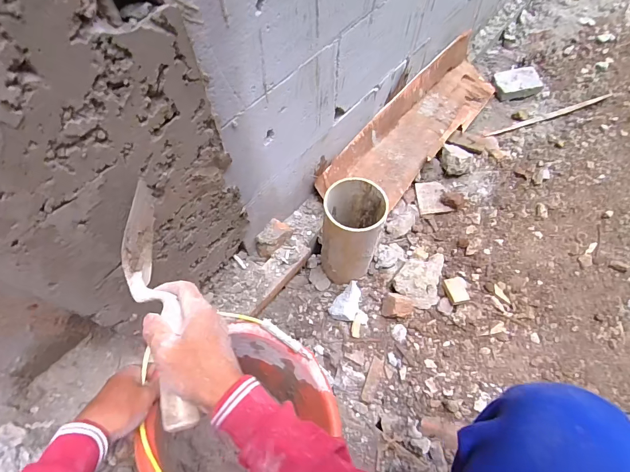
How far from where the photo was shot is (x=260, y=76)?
0.505m

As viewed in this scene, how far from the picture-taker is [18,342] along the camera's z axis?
1.928 ft

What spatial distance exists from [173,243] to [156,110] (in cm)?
23.2

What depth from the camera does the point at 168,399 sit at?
0.335 meters

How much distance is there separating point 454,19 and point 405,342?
2.862 ft

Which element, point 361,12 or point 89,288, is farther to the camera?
point 361,12

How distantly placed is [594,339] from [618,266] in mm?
213

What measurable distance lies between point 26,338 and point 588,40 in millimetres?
1804

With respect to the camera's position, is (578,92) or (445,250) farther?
(578,92)

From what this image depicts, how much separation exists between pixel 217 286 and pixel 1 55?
1.805 feet

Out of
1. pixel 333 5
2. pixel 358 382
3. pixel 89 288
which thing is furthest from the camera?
pixel 358 382

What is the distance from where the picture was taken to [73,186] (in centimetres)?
36.7

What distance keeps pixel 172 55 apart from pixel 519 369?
2.788ft

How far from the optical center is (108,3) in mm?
309

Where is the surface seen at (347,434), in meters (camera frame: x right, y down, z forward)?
(0.063, 0.379, 0.677)

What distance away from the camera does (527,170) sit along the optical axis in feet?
3.248

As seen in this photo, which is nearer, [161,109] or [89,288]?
[161,109]

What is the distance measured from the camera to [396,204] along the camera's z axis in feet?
2.985

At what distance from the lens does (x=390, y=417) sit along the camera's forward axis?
708mm

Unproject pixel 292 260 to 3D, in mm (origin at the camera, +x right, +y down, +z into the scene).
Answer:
(-51, 56, 798)

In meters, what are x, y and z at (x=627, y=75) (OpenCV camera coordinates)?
(1.016, -0.521, 1.149)

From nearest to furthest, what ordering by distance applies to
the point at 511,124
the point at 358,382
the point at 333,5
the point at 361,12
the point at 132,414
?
the point at 132,414, the point at 333,5, the point at 361,12, the point at 358,382, the point at 511,124

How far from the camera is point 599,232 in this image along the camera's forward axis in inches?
35.60
